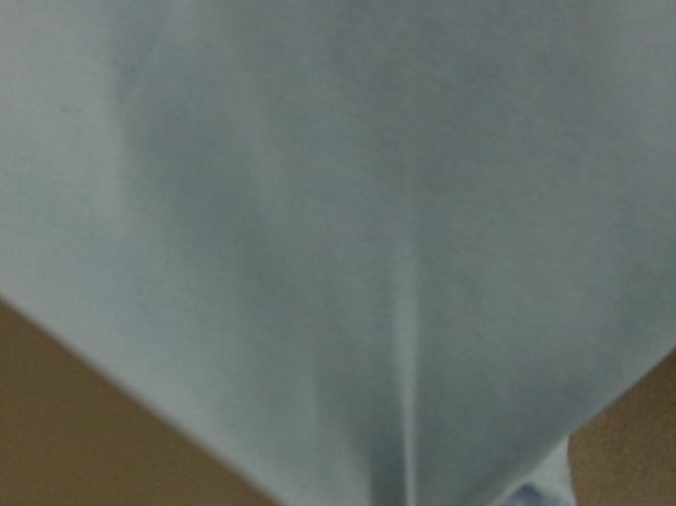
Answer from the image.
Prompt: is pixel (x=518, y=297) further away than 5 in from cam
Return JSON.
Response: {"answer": true}

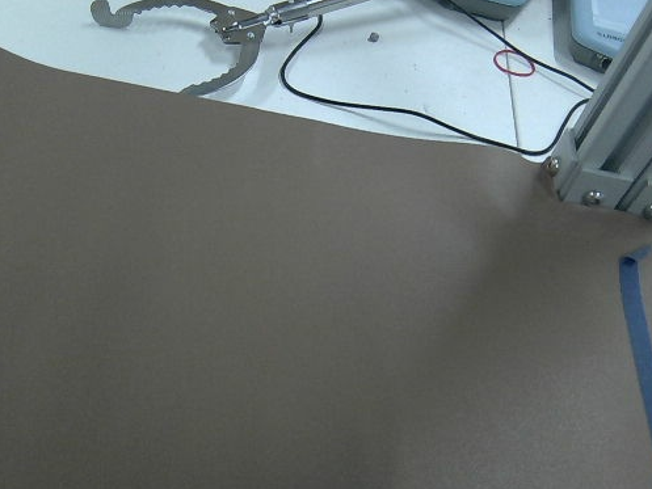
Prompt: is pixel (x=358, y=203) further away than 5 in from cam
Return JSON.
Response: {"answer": true}

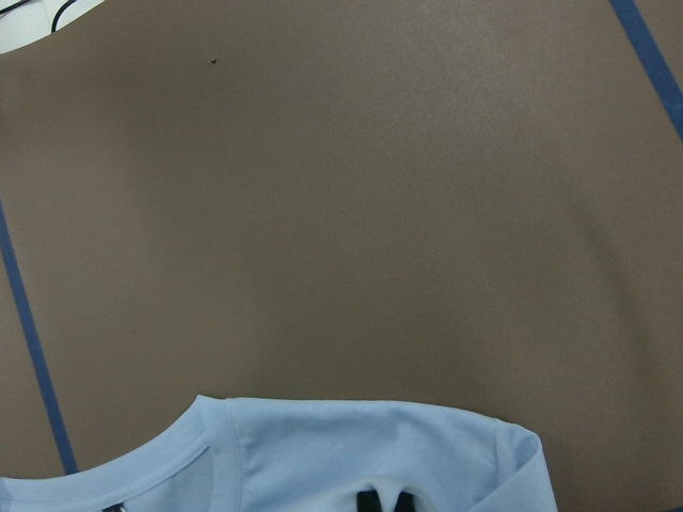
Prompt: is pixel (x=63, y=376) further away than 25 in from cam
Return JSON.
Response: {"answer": false}

